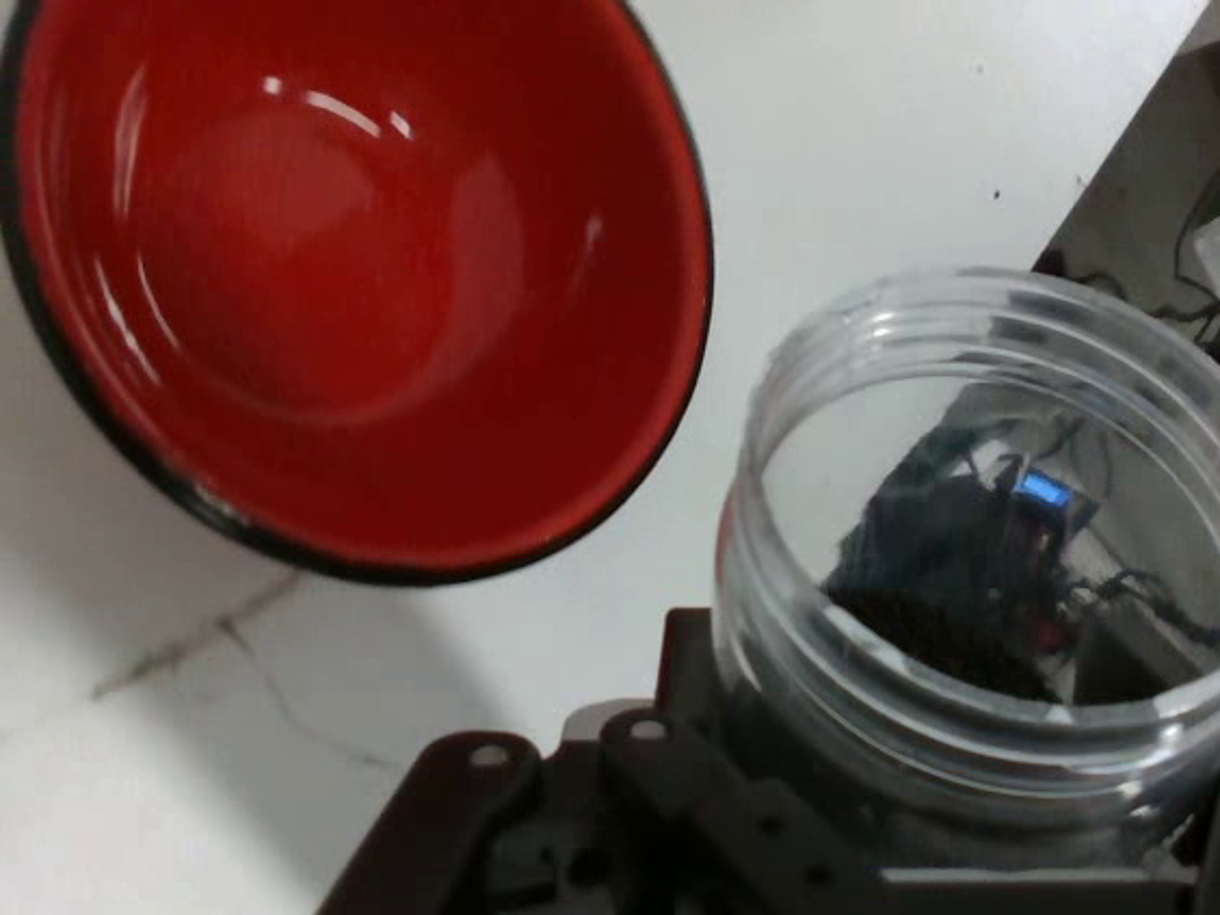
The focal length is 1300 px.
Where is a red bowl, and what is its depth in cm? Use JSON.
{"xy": [347, 260], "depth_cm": 31.8}
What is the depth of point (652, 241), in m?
0.320
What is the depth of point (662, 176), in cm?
31.6
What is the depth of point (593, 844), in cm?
13.7
